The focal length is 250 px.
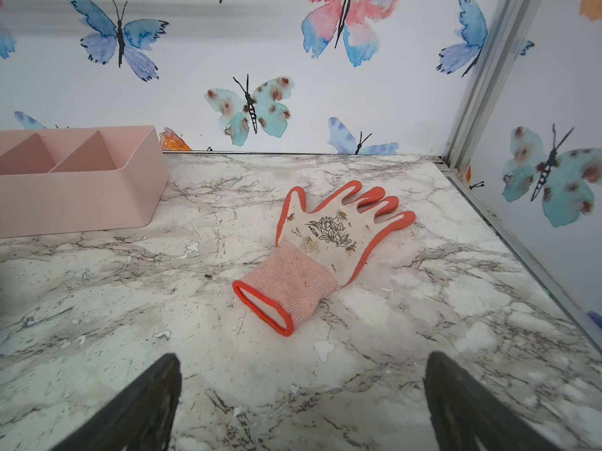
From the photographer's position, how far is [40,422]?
0.507 ft

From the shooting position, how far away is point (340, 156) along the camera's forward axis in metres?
0.437

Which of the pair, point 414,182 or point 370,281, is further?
point 414,182

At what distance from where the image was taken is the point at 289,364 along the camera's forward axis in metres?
0.187

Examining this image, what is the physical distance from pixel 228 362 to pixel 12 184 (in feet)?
0.839

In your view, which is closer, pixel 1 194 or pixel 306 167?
pixel 1 194

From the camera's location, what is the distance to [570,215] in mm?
299

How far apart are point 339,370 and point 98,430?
0.155 metres

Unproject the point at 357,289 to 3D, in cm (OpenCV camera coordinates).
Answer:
(5.2, 5.6, 23.6)

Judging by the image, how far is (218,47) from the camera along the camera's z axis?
15.04 inches

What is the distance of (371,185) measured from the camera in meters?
0.372

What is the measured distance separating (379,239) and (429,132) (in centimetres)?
30.5

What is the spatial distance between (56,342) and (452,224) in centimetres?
40.1

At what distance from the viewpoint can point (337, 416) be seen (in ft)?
0.540

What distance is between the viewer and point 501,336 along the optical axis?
21.0 centimetres

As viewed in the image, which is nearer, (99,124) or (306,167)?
(306,167)

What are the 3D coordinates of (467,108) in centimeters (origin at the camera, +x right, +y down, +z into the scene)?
(27.9, -18.4, 42.8)

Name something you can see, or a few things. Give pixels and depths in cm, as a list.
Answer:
- glove [324,241]: 26.0 cm
